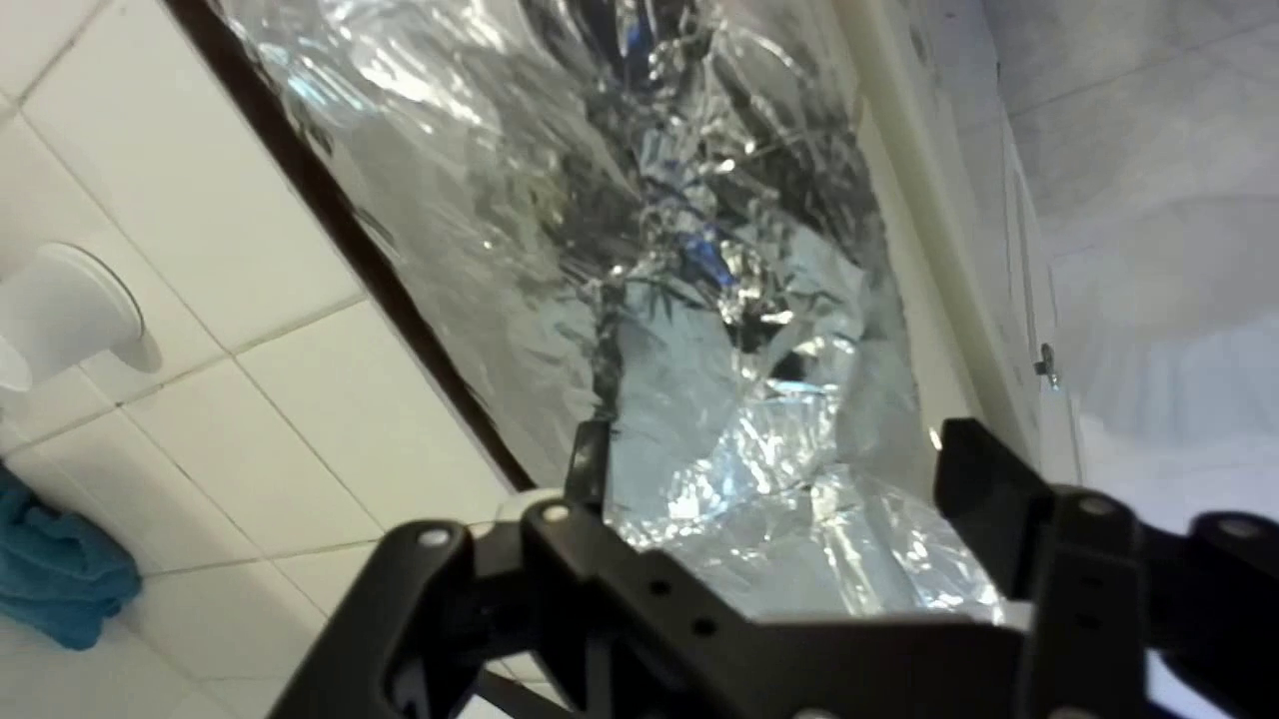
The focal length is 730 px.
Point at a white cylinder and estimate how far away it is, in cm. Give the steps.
Location: (68, 311)
Edge pixels: (29, 263), (76, 362)
Size in pixels = sqrt((76 - 29)^2 + (362 - 263)^2) = 110 px
Physical size: about 4.5 cm
Depth = focal length * physical size / size in pixels = 730 * 4.5 / 110 = 29.9 cm
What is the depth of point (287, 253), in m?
0.27
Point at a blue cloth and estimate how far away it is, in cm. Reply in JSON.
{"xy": [68, 572], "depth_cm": 47.1}
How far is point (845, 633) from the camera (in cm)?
9.4
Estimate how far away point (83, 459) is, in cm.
43.2
